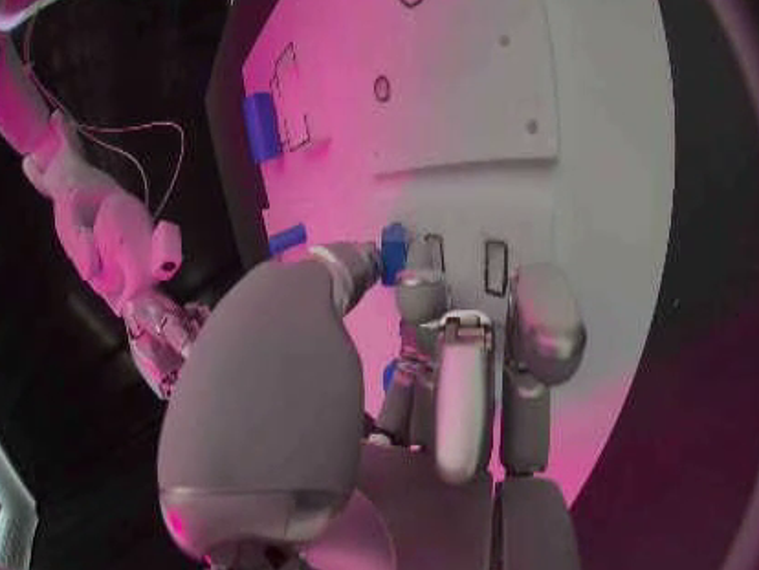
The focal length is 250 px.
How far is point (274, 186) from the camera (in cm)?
28.8
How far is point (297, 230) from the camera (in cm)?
23.2
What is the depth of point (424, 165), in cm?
12.4
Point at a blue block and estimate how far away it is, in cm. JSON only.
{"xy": [261, 123], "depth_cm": 21.5}
